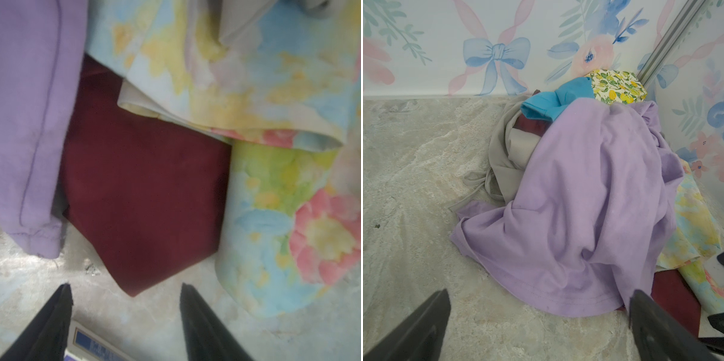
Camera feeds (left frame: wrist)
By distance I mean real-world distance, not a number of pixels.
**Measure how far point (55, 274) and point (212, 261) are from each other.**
0.101 meters

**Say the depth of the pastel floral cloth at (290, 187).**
0.117 meters

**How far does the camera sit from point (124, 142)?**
0.103 meters

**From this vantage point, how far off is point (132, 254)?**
0.111 meters

